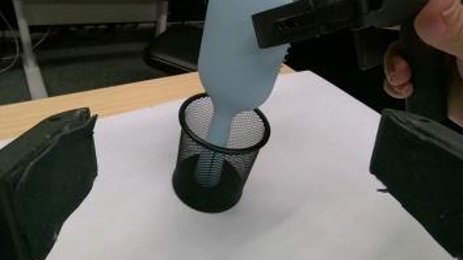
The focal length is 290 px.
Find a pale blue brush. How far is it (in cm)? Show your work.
Position in the image: (239, 67)
Edges: (201, 51), (280, 64)
Size in the image = √((280 - 201)² + (64 - 51)²) = 80 px
Physical size ≈ 6.6 cm
Distance = focal length × physical size / size in the image = 290 × 6.6 / 80 = 23.9 cm
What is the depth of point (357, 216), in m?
0.34
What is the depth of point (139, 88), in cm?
49.8
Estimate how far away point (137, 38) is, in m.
2.08
